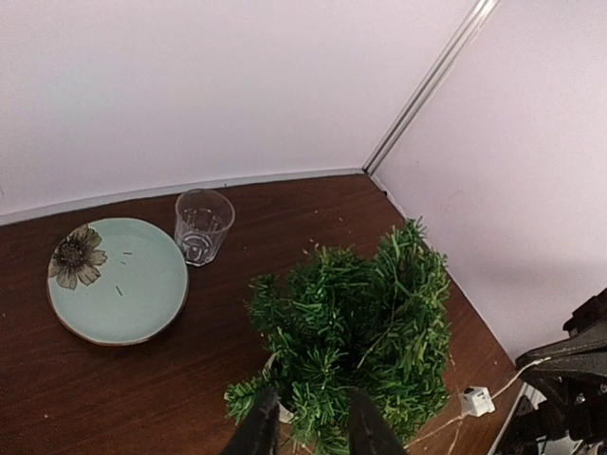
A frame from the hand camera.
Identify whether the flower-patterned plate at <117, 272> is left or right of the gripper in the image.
left
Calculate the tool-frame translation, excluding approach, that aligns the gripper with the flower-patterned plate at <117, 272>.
left: 26.9 centimeters; down: 11.3 centimeters
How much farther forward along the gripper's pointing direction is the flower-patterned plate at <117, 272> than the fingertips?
about 25.9 centimeters
